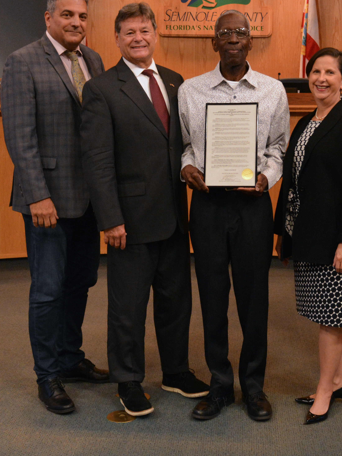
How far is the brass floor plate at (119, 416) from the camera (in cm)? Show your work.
Opposite edges: (106, 417), (136, 417)
Real size ≈ 11.8 cm
Size in pixels = 136 - 106 = 30 px
Focal length ≈ 600 px
Distance = focal length × real size / size in pixels = 600 × 11.8 / 30 = 236.0 cm
